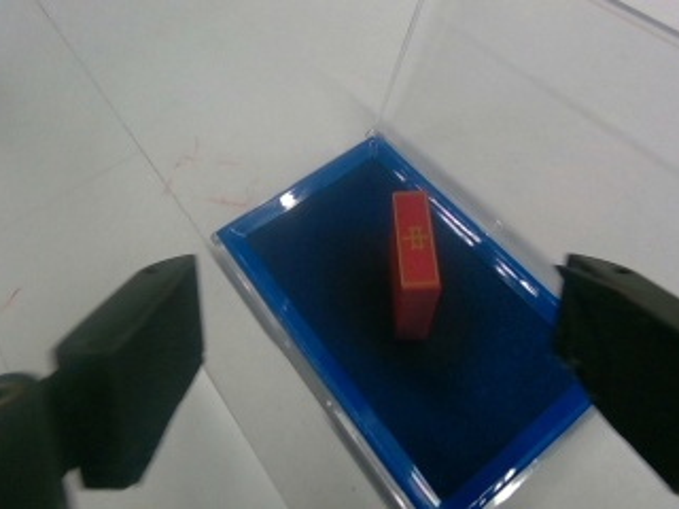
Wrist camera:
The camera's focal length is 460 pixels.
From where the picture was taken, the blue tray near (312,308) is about 6.6 in away.
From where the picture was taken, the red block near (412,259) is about 5.0 in away.
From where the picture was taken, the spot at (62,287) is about 7.8 in away.
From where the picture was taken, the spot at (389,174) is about 7.7 in away.
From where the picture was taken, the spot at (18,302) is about 7.7 in away.
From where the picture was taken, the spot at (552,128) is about 8.7 in away.
